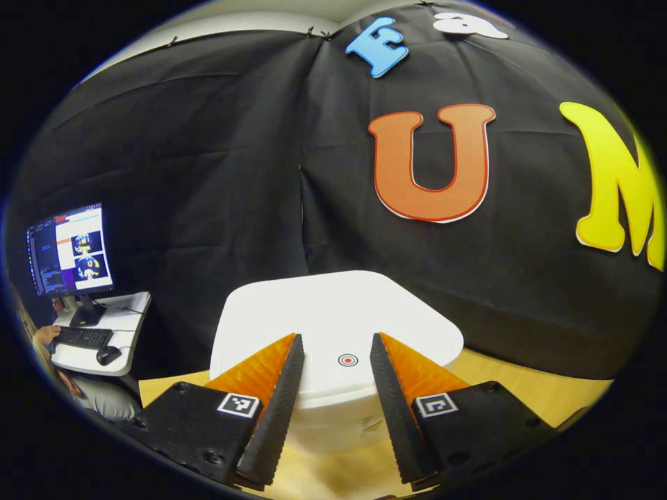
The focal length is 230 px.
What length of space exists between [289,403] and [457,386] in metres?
0.085

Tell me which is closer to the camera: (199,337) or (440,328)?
(440,328)

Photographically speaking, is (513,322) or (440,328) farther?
(513,322)

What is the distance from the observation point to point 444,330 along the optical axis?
17.2 centimetres

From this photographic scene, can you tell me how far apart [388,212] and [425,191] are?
109mm

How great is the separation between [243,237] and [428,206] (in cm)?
56.4

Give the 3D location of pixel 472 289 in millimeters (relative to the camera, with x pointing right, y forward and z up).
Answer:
(272, 367, -88)

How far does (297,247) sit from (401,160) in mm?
462

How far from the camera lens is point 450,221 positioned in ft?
1.256

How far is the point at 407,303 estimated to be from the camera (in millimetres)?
225

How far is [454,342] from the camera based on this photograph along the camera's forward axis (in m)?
0.156

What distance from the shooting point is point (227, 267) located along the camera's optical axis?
70.4 centimetres

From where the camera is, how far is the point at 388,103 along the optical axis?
1.426 ft

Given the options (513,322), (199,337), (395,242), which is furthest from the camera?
(199,337)

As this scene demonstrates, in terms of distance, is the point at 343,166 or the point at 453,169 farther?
the point at 343,166

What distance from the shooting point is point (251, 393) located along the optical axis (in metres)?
0.078

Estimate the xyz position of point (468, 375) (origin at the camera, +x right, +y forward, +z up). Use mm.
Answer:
(289, 340, -307)

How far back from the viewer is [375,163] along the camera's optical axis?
0.494 metres

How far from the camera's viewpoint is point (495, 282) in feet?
1.079

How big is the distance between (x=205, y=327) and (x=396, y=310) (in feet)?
2.739

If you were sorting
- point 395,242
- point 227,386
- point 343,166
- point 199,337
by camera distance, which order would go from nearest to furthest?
1. point 227,386
2. point 395,242
3. point 343,166
4. point 199,337

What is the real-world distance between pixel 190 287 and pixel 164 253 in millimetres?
176

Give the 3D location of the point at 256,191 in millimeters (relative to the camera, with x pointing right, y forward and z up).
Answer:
(-249, 659, 214)
